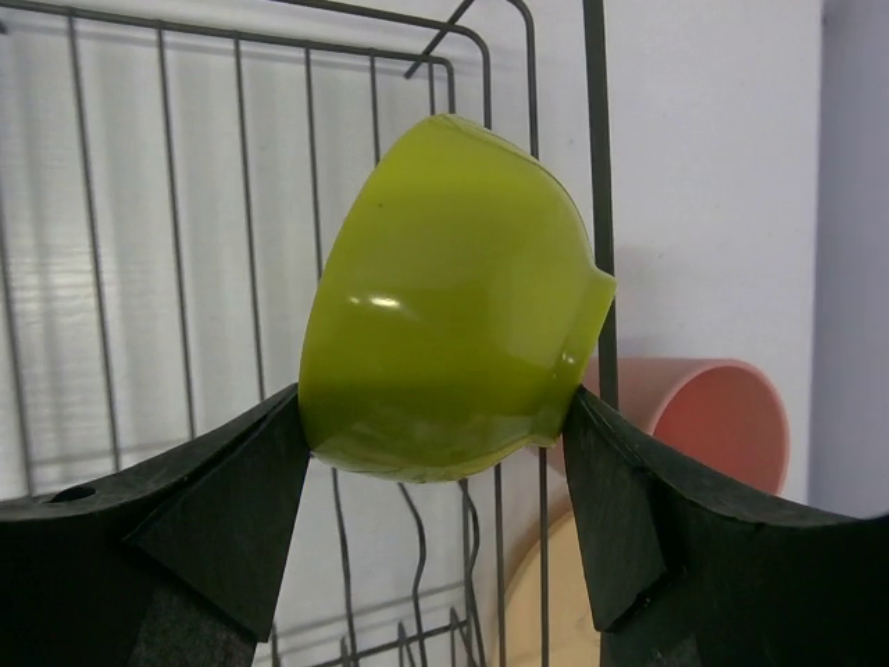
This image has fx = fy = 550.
Tell me if the lime-green bowl would slide into a 50 mm opening without touching the sides. Reply YES or NO. -> NO
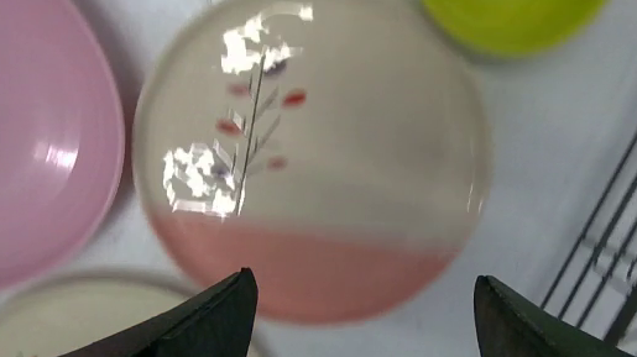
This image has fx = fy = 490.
Tell me if the plate @ (312, 151) would slide into a 300 mm opening without touching the sides. Reply YES or NO. -> YES
